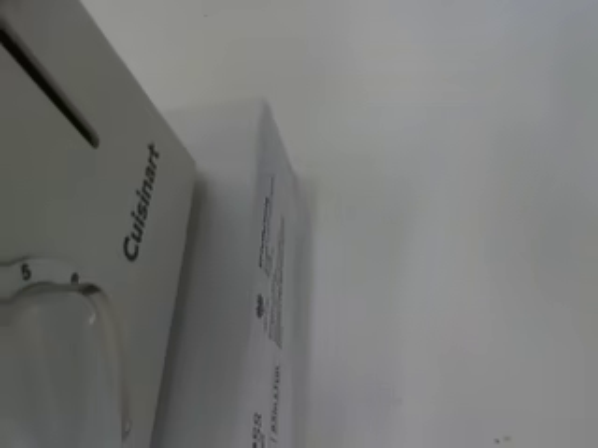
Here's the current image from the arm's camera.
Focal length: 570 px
- Where along the depth axis is pixel <522, 47>, counting from the camera in millimetres? No need to be exact.
- 233 millimetres.
- Estimate, in the real 3D scene, the distance from pixel <378, 62> to pixel <522, 47>. [millimetres] No need to be exact.
- 58 millimetres.
- Pixel <486, 43> from pixel <455, 47>, distance in millimetres? No need to be exact.
- 13 millimetres.
- Where along the depth axis is pixel <486, 43>, counting from the camera in millimetres? No need to be exact.
- 237 millimetres.
- What is the distance between the camera and pixel <378, 62> in millimetres? No need to be exact.
- 243 millimetres.
- the depth at pixel <455, 47> in millimetres? No need to be exact.
- 239 millimetres.
